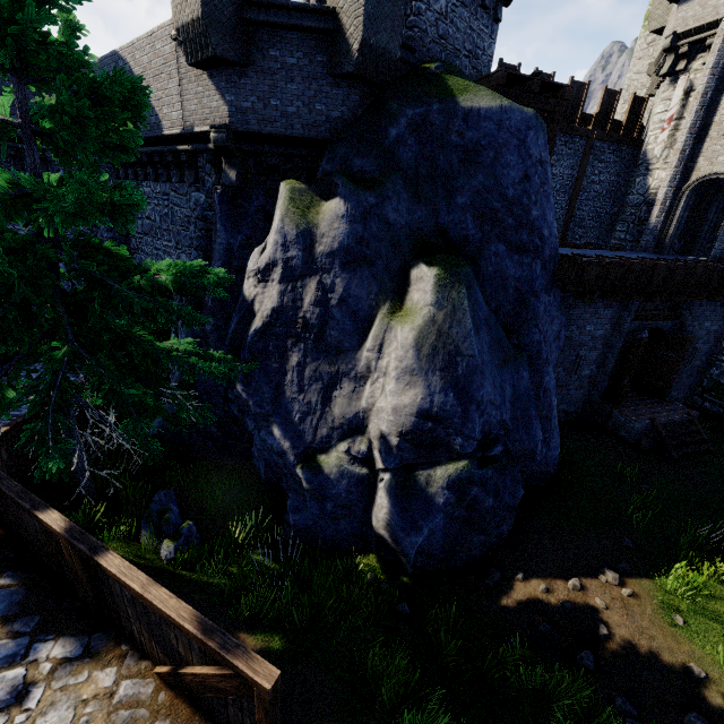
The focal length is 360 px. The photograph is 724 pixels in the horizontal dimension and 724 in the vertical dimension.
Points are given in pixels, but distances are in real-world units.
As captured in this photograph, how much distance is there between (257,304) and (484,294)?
5.57 metres

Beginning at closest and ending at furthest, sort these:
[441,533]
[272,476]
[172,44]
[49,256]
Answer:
[49,256], [441,533], [272,476], [172,44]

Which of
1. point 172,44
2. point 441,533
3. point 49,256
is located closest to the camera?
point 49,256

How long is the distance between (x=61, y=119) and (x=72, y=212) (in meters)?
1.25

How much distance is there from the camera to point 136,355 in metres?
6.54

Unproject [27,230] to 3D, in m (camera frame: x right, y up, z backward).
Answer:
(-15.45, 6.09, -16.73)

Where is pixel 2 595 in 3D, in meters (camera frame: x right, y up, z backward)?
(-4.78, -3.11, -4.82)

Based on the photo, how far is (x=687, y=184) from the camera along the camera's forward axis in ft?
49.9

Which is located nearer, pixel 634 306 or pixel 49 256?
pixel 49 256

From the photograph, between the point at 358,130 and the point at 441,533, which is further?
the point at 358,130

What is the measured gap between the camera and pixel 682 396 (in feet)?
50.3

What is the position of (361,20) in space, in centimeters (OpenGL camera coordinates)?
(-1, 735, -780)

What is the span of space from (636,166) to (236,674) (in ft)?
78.7

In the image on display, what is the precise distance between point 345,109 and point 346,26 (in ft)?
4.96

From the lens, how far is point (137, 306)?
545 centimetres

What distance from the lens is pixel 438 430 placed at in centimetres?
750

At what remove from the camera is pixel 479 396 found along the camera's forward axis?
7.52 metres

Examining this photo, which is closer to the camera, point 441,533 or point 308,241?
point 441,533

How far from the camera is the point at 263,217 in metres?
9.91

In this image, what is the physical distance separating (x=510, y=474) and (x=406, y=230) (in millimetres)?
6095

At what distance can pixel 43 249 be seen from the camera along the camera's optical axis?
5.23m

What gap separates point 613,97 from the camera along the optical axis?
1750 centimetres

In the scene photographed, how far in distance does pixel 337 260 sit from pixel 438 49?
8044 millimetres
